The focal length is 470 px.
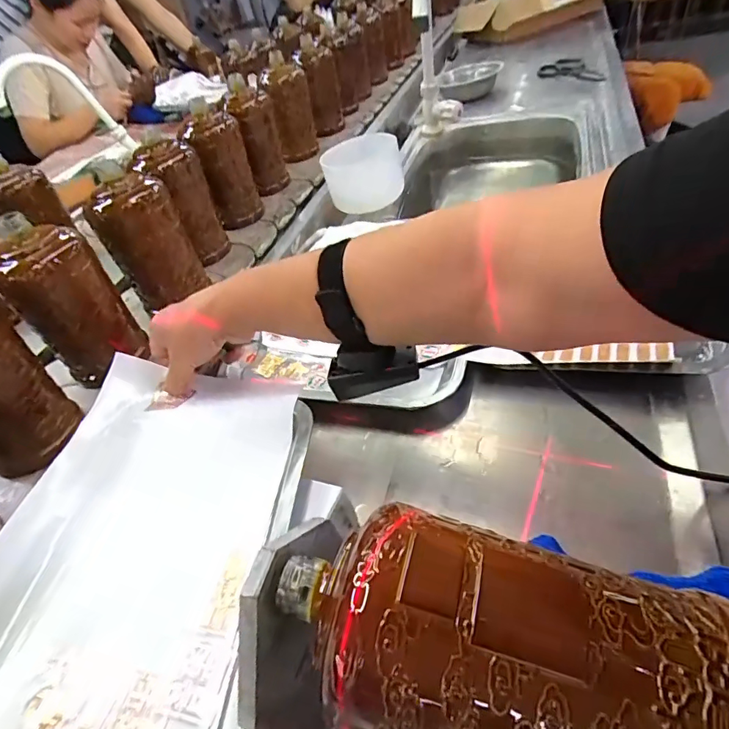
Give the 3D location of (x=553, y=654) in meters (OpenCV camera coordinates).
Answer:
(0.069, 0.106, 0.174)

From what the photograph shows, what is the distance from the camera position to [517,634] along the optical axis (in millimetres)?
179

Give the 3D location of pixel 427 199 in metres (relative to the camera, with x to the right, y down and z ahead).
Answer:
(0.141, -0.368, 1.058)

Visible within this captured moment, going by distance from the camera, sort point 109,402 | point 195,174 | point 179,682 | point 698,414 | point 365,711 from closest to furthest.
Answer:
point 365,711 → point 179,682 → point 698,414 → point 109,402 → point 195,174

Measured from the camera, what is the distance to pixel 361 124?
1.056 m

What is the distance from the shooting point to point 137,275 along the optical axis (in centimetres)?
55.1

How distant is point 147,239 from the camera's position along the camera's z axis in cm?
52.8

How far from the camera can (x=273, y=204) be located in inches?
31.60

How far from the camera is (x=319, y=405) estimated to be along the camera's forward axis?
44.2 cm

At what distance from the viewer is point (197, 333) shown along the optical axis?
0.384 meters

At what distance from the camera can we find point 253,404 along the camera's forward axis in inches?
16.47

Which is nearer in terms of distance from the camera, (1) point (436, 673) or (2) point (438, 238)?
(1) point (436, 673)

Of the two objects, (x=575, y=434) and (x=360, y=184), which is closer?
(x=575, y=434)

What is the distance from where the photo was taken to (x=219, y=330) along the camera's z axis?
1.247 ft

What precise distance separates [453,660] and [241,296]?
0.273 metres

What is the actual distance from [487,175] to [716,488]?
28.61 inches

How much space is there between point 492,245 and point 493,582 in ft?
0.543

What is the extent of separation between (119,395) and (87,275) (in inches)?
5.23

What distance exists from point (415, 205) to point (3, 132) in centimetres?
134.0

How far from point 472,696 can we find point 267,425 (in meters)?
0.284

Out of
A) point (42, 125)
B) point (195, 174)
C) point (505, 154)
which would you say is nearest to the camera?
point (195, 174)

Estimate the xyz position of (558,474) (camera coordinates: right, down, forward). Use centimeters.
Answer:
(14.9, 8.4, 36.2)

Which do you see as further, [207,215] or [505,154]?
[505,154]
